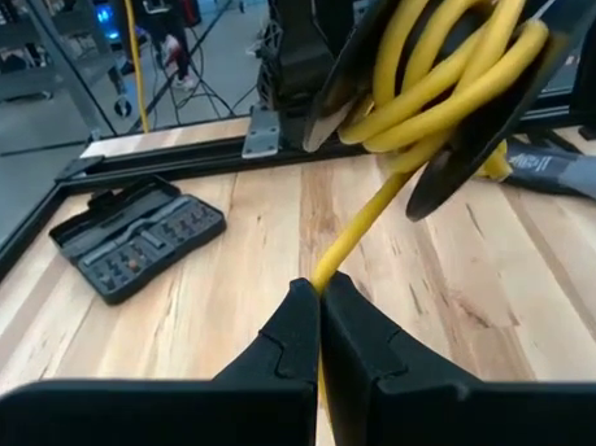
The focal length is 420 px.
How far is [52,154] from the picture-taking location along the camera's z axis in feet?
9.429

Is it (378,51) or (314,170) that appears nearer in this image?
(378,51)

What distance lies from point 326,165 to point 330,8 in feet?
1.528

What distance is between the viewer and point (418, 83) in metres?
0.086

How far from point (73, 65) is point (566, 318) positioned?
2.688 metres

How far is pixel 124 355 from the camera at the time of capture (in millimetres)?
371

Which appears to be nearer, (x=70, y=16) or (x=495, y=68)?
(x=495, y=68)

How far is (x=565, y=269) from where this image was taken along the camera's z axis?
0.370 metres

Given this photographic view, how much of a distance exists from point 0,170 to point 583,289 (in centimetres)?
336.6

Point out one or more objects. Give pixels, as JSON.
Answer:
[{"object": "yellow cord", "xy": [434, 65]}]

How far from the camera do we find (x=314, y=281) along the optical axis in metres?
0.101

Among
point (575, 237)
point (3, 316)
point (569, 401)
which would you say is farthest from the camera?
point (3, 316)

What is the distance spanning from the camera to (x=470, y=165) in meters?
0.084

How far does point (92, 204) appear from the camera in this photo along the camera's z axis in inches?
21.89

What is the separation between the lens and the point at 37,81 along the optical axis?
2.954 m

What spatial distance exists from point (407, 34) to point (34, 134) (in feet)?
12.686

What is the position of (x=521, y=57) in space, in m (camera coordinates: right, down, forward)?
(0.041, -0.031, 0.079)

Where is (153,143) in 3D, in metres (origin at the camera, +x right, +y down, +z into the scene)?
(-0.247, -0.137, 0.710)
